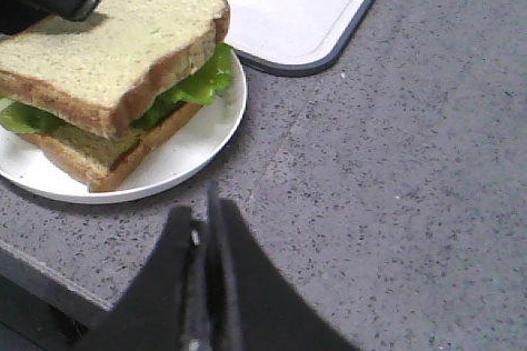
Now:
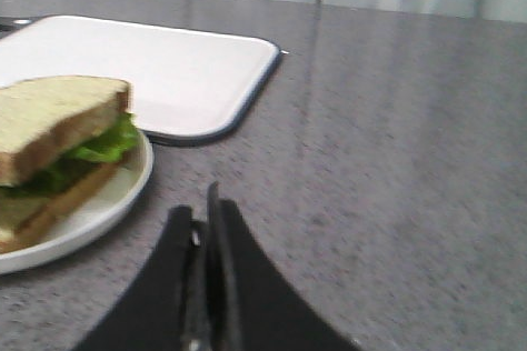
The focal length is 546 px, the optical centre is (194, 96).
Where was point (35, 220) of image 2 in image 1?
[131, 154]
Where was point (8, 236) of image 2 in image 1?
[106, 170]
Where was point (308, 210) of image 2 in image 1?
[405, 179]
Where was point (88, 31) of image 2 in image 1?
out of view
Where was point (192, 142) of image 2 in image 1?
[289, 73]
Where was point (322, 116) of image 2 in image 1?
[434, 54]
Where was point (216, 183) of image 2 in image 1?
[310, 128]
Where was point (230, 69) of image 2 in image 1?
out of view
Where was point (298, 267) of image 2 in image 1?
[388, 244]
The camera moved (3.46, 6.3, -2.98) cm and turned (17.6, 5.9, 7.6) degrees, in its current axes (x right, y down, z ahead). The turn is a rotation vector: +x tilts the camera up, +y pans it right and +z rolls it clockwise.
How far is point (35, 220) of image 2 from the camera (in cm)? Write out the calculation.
Same point in image 1: (131, 154)
Lens distortion: small
With the camera's turn undone = (131, 154) rotated by (-17.6, -5.9, -7.6) degrees = (86, 351)
Disparity in y = 351 - 220 = 131 px
Pixels from centre = 351 - 96 = 255 px
Depth = (focal length * move down - pixels from centre * move ahead) / disparity = (546 * 6.3 - 255 * (-2.98)) / 131 = (3439.8 - (-759.9)) / 131 = 4199.7 / 131 = 32.1 cm
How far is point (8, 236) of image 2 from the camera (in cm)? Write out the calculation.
Same point in image 1: (106, 170)
Lens distortion: small
With the camera's turn undone = (106, 170) rotated by (-17.6, -5.9, -7.6) degrees = (59, 375)
Disparity in y = 375 - 236 = 139 px
Pixels from centre = 375 - 96 = 279 px
Depth = (focal length * move down - pixels from centre * move ahead) / disparity = (546 * 6.3 - 279 * (-2.98)) / 139 = (3439.8 - (-831.42)) / 139 = 4271.22 / 139 = 30.7 cm
